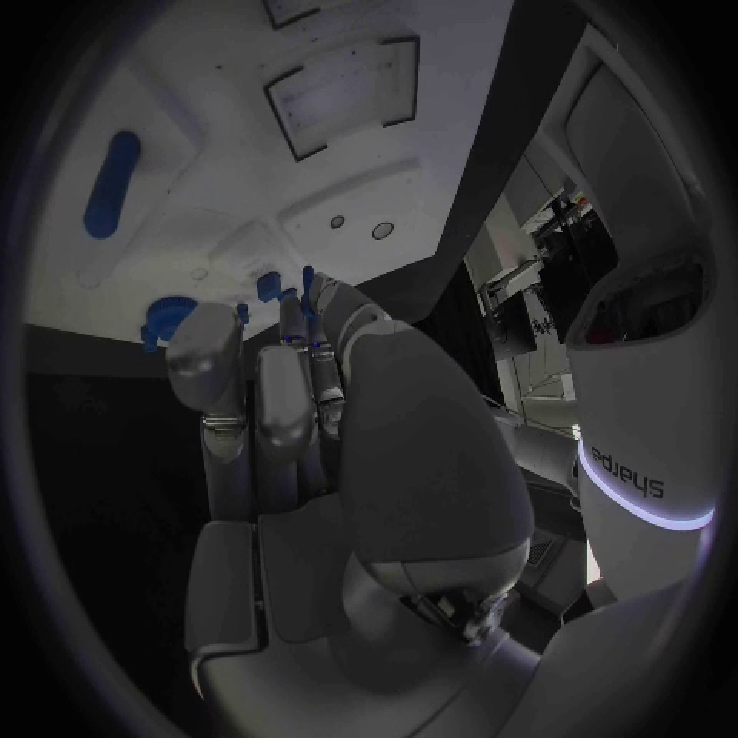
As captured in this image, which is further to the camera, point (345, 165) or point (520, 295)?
point (520, 295)

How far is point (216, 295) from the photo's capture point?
0.573ft

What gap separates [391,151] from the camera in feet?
0.363

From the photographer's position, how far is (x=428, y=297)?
1.579 feet

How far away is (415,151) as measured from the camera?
0.375 feet

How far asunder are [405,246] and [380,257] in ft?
0.105

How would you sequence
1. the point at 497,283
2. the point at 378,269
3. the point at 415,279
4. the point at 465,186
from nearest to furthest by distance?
the point at 465,186
the point at 378,269
the point at 415,279
the point at 497,283

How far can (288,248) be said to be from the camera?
0.163m

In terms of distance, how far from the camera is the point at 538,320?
267.9 cm

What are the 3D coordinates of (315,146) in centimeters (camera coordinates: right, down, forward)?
(-2.4, -9.0, 8.1)

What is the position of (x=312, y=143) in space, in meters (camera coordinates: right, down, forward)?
(-0.025, -0.089, 0.078)

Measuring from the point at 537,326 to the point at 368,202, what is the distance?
12.900 ft

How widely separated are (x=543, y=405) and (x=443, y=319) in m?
3.352

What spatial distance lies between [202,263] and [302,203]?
0.091m

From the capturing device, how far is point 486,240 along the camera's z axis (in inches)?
45.13

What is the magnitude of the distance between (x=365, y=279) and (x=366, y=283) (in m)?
0.018

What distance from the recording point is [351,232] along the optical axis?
17.4cm

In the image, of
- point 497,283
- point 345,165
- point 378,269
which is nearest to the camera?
point 345,165

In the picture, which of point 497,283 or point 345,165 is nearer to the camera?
point 345,165

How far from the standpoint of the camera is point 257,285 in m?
0.178

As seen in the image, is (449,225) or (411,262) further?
(411,262)

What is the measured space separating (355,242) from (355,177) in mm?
68

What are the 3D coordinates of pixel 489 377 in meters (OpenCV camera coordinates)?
(0.891, 0.054, 1.312)
